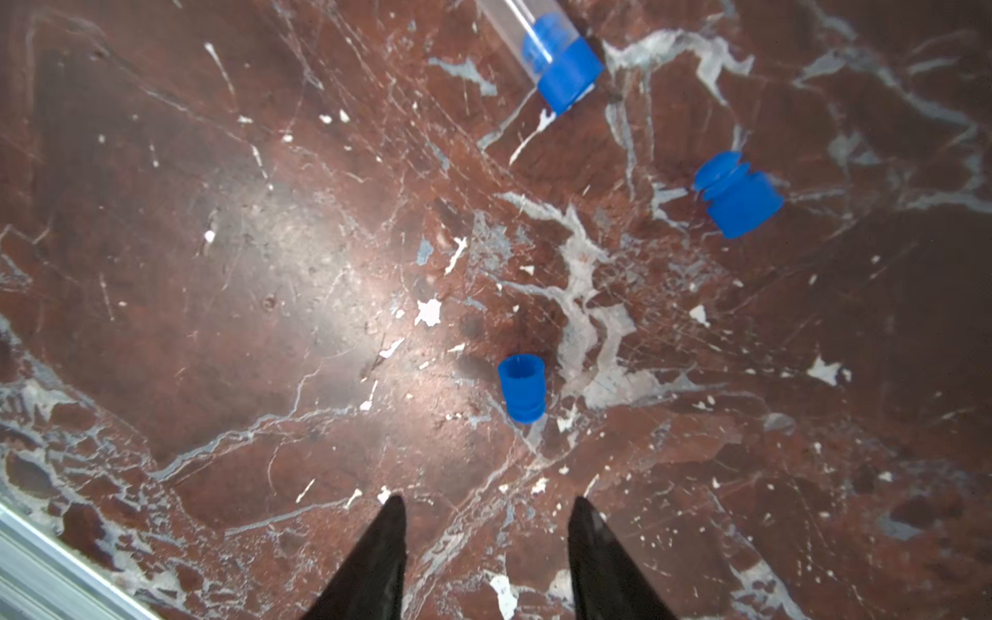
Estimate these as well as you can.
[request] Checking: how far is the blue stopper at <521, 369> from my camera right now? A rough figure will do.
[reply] approximately 122 millimeters
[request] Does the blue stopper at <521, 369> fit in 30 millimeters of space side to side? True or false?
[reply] true
